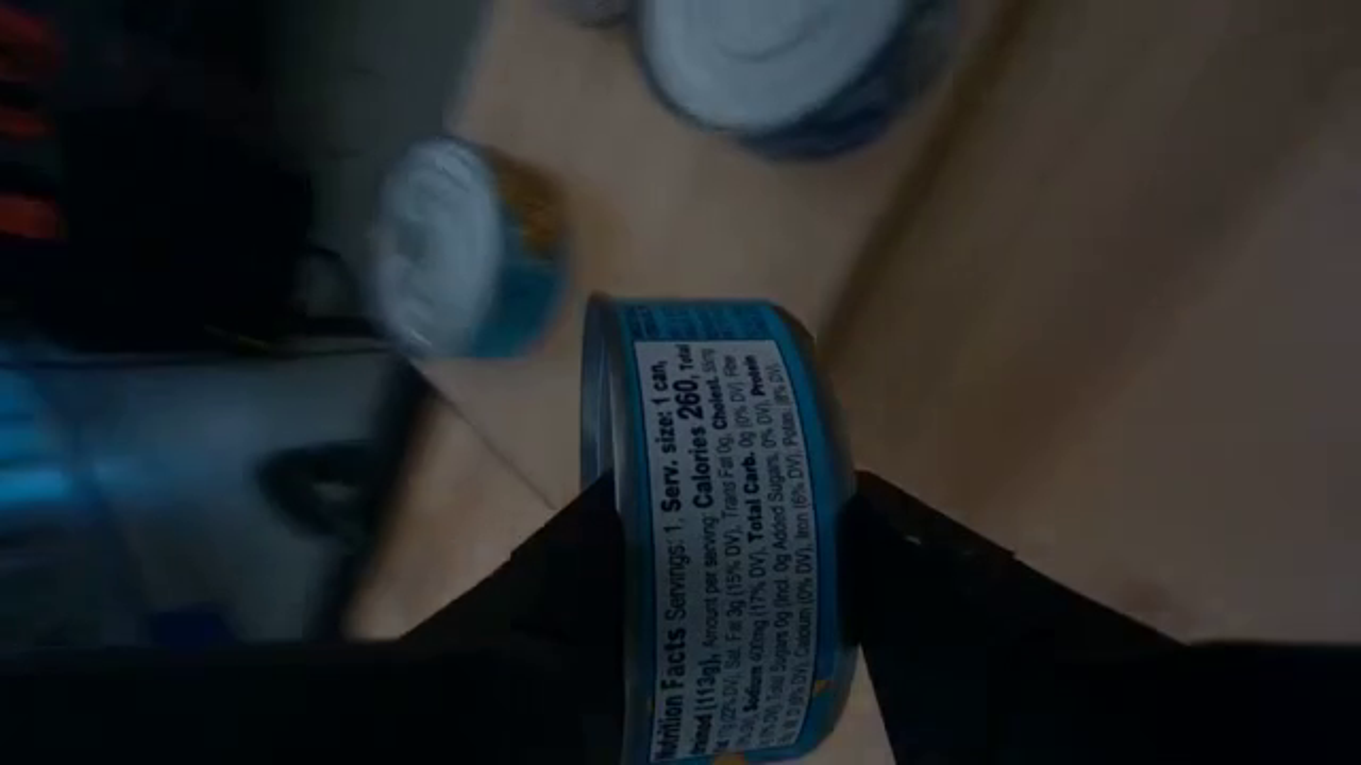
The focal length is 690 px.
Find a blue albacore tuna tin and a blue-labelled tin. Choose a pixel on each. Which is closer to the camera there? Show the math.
Blue albacore tuna tin: at (787, 73), depth ≈ 17.2 cm
Blue-labelled tin: at (471, 251), depth ≈ 25.4 cm
Comparison: 17.2 < 25.4
Closer to the camera: blue albacore tuna tin
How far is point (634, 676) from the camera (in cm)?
8.6
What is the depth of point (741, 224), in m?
0.22
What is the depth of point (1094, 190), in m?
0.20
